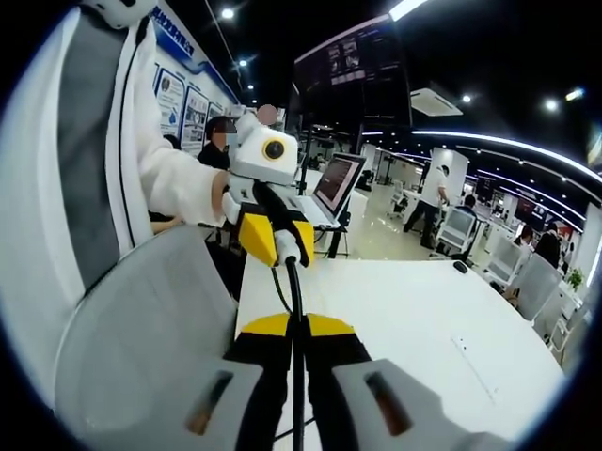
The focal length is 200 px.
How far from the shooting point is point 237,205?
174 mm

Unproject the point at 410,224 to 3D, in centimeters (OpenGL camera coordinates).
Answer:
(219.9, 5.2, -355.6)

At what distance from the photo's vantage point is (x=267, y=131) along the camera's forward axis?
0.669 feet

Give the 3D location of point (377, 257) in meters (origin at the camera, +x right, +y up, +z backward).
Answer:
(1.027, -0.420, -2.502)

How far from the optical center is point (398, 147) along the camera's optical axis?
16.467 feet

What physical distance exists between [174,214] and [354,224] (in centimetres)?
207.1

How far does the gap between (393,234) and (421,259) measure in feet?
3.077

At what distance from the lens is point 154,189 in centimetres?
25.7

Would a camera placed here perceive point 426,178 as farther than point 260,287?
Yes

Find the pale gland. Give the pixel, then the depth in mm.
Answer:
(284, 246), 148 mm

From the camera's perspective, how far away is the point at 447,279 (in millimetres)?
690

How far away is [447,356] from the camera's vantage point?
32.0 centimetres

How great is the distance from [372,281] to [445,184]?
10.748 ft

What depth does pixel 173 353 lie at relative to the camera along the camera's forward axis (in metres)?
0.203

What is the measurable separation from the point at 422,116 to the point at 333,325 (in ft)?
16.473

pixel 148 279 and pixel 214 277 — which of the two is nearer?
pixel 148 279

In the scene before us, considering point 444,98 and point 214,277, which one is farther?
point 444,98

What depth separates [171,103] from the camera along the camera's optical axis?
1.461 meters

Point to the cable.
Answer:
[298, 311]
